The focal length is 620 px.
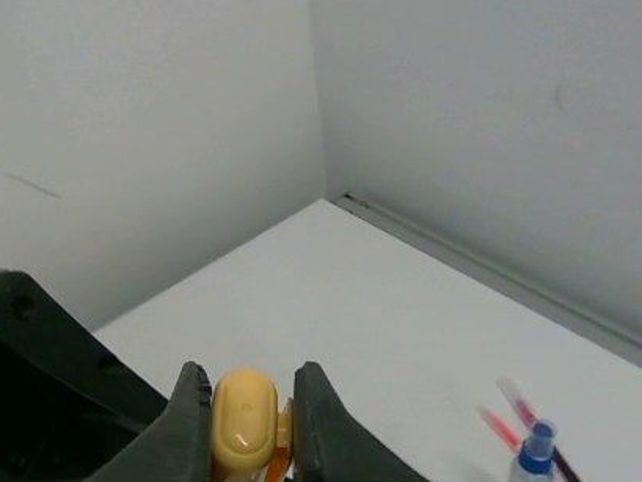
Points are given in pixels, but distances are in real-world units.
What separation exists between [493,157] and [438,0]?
0.185 metres

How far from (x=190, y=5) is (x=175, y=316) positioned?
1.233 ft

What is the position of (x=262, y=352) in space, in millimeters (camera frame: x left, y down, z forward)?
(65, 124, 675)

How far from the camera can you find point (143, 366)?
67.2 centimetres

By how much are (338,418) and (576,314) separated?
0.672 m

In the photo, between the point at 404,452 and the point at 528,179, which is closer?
the point at 404,452

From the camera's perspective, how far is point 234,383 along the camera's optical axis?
0.403 ft

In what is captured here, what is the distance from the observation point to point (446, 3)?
2.305 feet

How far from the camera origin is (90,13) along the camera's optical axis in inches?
26.51

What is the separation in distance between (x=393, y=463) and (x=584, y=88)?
61.5 centimetres

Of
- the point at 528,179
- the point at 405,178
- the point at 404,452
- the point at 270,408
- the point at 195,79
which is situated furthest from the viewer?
the point at 405,178

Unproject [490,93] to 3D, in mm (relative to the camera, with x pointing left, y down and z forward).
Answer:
(-185, -161, 710)

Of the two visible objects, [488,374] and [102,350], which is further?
[488,374]

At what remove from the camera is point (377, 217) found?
35.59 inches

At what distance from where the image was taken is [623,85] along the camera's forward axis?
23.43 inches

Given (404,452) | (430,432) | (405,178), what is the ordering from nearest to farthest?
1. (404,452)
2. (430,432)
3. (405,178)

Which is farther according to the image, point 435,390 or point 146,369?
point 146,369

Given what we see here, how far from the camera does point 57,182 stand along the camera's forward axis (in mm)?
720

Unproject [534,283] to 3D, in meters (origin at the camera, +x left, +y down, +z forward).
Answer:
(-0.254, 0.052, 0.763)

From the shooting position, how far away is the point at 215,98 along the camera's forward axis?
82.5 cm

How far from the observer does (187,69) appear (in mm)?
782

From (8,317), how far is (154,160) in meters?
0.663

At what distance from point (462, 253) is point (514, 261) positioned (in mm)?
65
